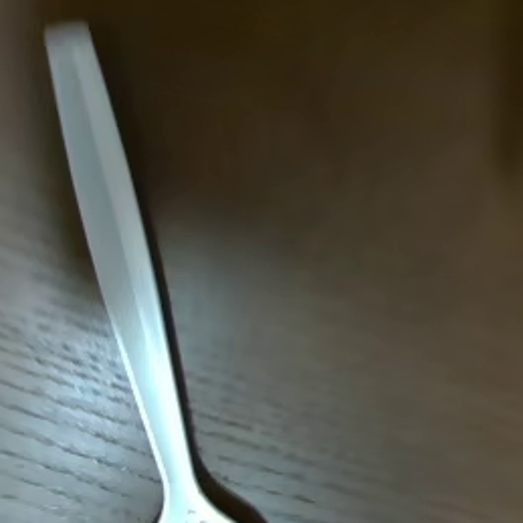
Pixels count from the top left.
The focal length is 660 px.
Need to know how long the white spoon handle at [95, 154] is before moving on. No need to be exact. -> Probably 106 mm.
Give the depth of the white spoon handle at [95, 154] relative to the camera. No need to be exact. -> It's about 127 mm away.
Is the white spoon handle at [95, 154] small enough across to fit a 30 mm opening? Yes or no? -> yes
